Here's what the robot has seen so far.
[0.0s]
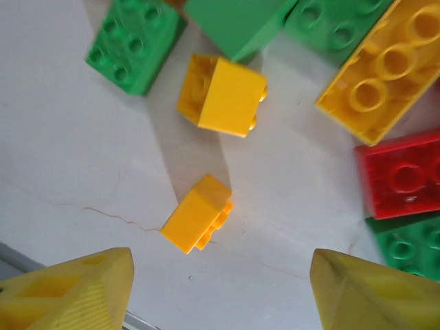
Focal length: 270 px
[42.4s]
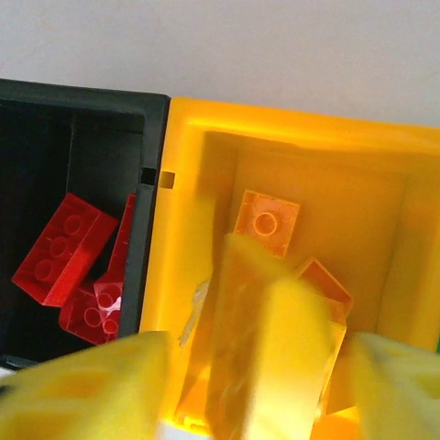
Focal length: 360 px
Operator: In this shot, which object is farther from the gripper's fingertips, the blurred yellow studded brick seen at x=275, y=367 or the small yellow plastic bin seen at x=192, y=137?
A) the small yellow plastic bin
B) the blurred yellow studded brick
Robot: A)
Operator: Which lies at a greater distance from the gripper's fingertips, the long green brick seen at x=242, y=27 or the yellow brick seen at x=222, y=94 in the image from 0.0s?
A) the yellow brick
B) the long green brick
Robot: B)
